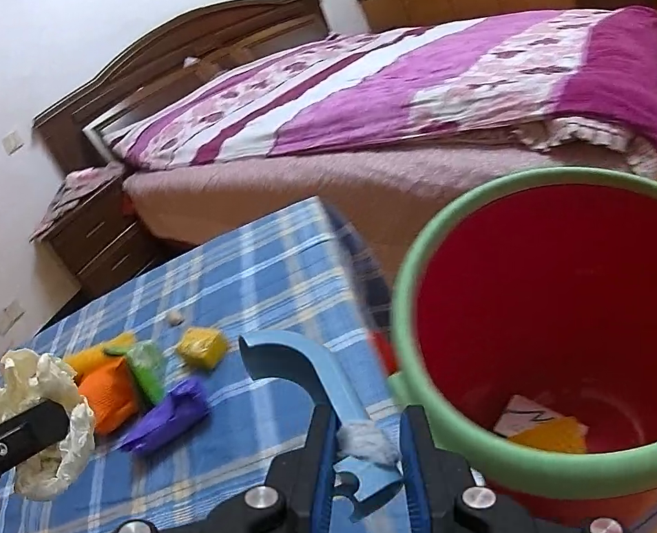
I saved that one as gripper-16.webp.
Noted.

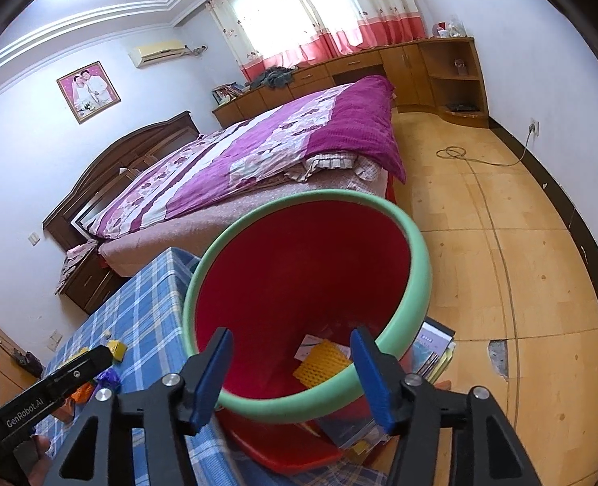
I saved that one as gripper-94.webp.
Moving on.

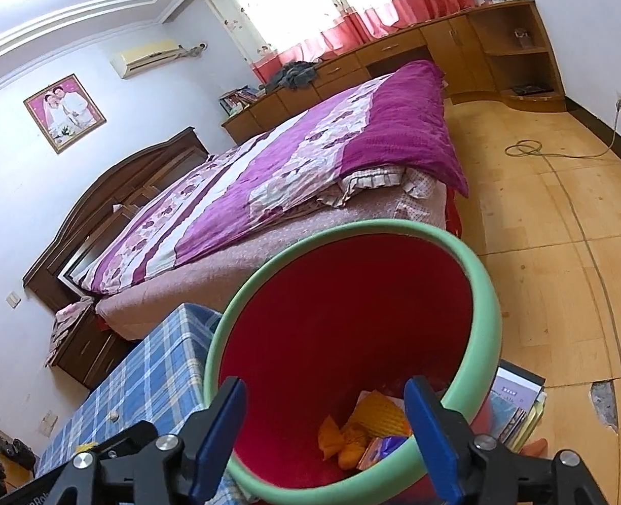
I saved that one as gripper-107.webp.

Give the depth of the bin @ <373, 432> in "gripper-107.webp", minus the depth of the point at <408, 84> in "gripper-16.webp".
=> -64.8 cm
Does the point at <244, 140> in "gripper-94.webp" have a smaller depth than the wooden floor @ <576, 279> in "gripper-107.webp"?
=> No
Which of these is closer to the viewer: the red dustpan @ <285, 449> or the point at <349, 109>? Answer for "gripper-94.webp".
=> The red dustpan @ <285, 449>
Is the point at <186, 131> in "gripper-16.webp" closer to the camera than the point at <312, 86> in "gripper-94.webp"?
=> Yes
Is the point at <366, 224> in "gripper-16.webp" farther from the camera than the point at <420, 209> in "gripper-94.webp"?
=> No
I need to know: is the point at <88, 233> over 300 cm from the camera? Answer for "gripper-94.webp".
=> No
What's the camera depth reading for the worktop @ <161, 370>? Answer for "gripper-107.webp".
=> ~35.9 cm
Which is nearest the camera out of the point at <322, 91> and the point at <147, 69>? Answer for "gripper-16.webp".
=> The point at <322, 91>
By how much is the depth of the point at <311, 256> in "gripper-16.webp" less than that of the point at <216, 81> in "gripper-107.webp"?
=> 292.1 cm
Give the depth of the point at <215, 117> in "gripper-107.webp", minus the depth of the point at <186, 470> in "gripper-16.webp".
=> 299.3 cm
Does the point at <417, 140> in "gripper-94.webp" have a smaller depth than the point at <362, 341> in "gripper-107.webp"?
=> No
